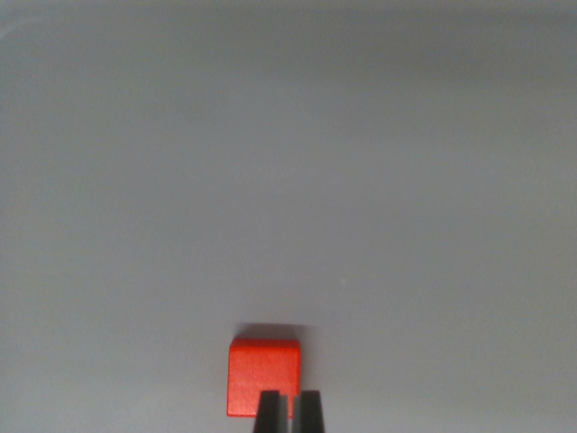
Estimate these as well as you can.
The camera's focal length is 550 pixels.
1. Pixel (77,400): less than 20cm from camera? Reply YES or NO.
NO
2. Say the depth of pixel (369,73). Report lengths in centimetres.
approximately 35.5cm
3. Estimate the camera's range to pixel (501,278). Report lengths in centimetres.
approximately 36.0cm
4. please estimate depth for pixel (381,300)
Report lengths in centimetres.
approximately 36.1cm
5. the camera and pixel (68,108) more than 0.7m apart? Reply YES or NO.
NO
